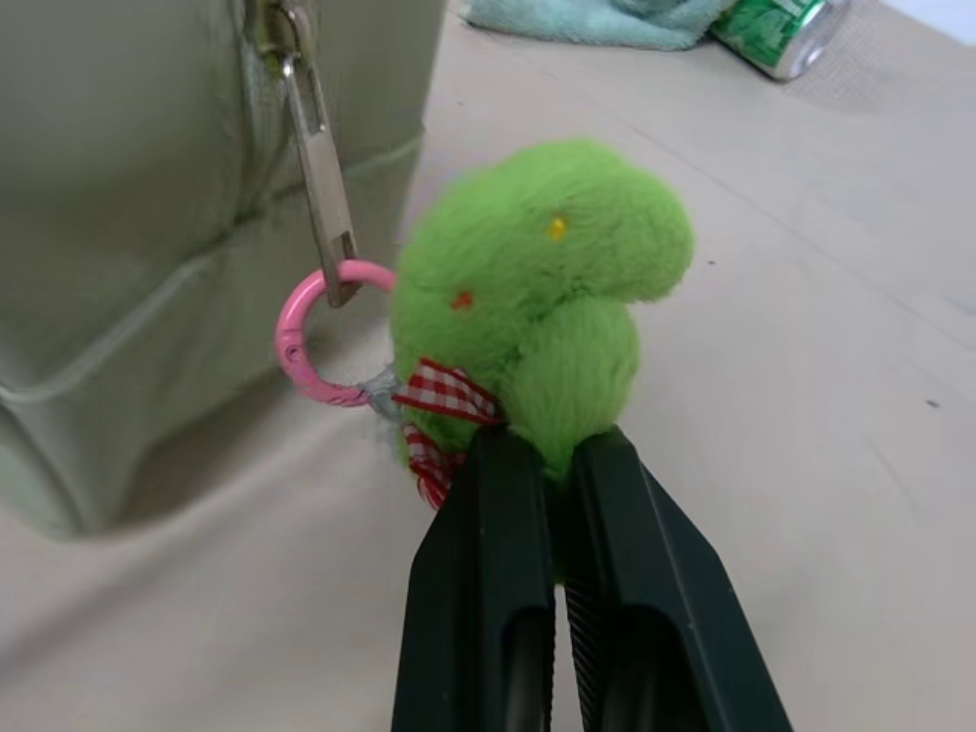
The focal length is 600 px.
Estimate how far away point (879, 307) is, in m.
0.260
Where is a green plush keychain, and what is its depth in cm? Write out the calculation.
Pixel: (542, 292)
Edges: (416, 472), (626, 161)
Size in pixels = sqrt((626 - 416)^2 + (472 - 161)^2) = 375 px
Real size ≈ 5.4 cm
Distance = focal length * real size / size in pixels = 600 * 5.4 / 375 = 8.6 cm
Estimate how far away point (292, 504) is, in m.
0.152
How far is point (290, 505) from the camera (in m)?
0.151
